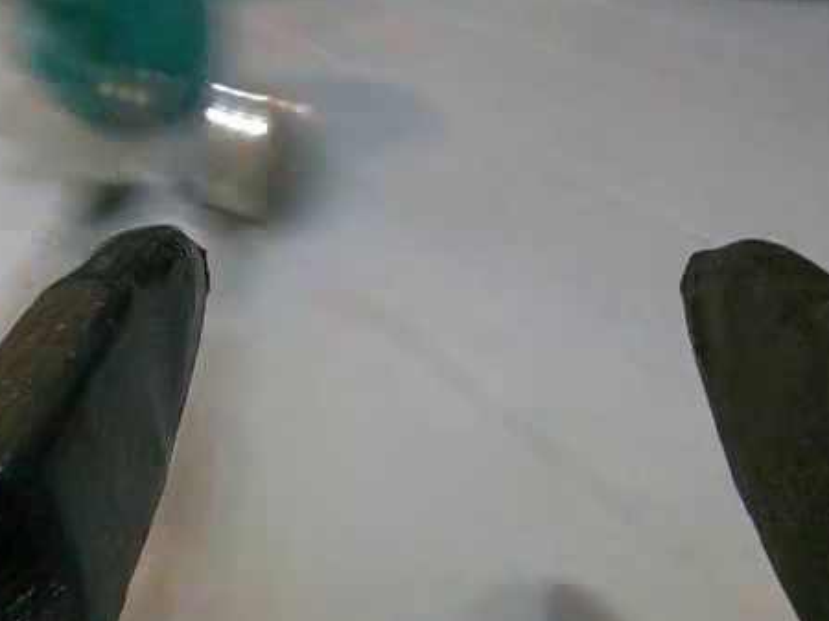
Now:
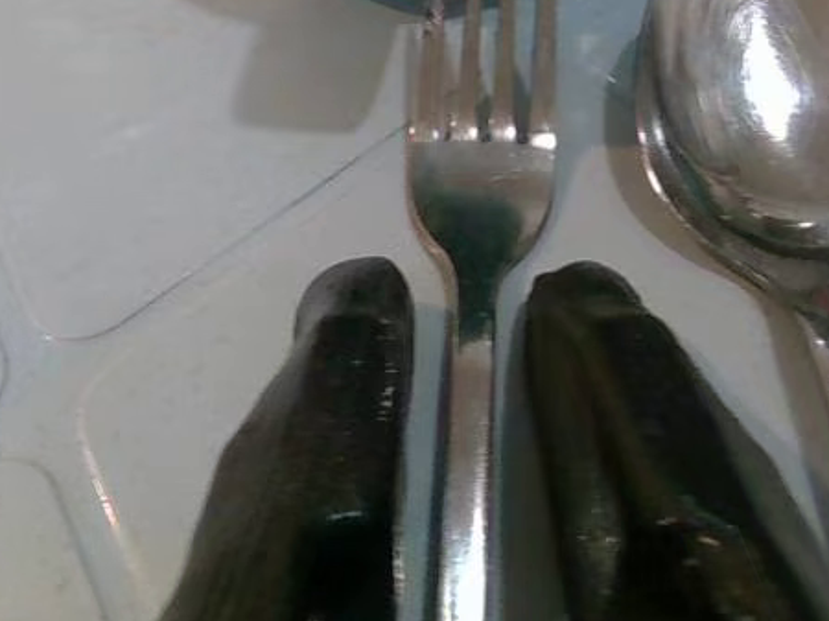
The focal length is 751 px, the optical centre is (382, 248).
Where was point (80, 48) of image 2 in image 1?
out of view
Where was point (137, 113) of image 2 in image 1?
out of view
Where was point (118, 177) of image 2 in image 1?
out of view
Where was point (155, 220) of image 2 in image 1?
out of view
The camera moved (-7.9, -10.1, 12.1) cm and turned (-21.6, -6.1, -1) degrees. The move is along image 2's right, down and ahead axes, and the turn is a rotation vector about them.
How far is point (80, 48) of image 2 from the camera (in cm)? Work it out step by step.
In image 1: out of view, so can't triangulate
Estimated depth ≈ 14.4 cm
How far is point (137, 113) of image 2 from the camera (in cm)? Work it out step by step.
In image 1: out of view, so can't triangulate
Estimated depth ≈ 13.2 cm
